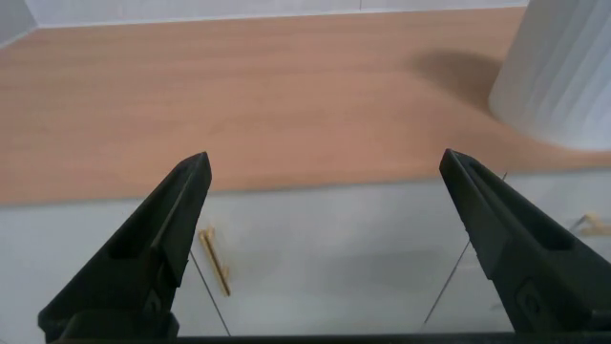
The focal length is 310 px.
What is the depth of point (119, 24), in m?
0.735
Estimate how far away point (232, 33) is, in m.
0.668
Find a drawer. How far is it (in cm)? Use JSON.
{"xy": [340, 254], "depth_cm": 45.4}
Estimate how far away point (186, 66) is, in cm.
53.9
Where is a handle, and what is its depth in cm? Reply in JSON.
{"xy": [206, 233], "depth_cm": 37.7}
